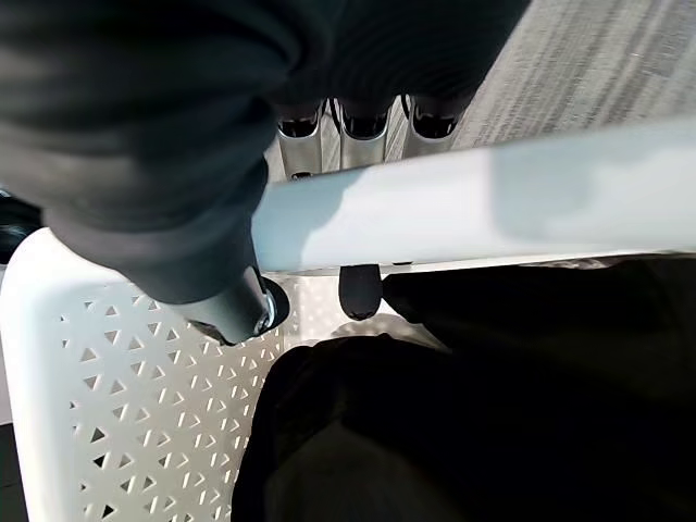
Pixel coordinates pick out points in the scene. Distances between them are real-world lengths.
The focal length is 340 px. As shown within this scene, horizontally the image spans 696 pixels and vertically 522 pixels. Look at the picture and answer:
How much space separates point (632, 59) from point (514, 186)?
2.047ft

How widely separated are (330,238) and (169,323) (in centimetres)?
13.0

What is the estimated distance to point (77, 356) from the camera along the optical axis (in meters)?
0.133

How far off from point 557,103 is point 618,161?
60.7cm

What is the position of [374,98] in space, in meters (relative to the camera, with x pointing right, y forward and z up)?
(0.010, 0.080, 0.041)

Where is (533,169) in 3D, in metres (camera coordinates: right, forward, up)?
(0.039, 0.066, 0.021)

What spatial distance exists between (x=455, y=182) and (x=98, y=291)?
0.139m

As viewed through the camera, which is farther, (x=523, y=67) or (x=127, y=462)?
(x=523, y=67)

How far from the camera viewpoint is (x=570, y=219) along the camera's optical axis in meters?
0.067

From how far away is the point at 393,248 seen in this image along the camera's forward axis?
8.2 cm

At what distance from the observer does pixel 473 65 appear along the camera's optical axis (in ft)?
0.232

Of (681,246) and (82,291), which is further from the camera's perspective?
(82,291)

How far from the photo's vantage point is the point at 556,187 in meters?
0.065

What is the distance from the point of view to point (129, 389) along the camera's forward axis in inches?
6.21

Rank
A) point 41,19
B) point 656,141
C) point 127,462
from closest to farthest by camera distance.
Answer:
point 41,19 → point 656,141 → point 127,462

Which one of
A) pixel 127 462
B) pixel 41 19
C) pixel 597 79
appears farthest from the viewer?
pixel 597 79

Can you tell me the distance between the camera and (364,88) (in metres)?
0.075

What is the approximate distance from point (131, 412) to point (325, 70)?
16.8 cm

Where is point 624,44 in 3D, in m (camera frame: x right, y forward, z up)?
(0.409, 0.468, 0.324)

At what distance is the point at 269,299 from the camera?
0.105 m

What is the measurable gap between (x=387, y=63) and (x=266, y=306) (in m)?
0.069

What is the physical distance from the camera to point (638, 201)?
0.209 feet

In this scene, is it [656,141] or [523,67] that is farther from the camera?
[523,67]
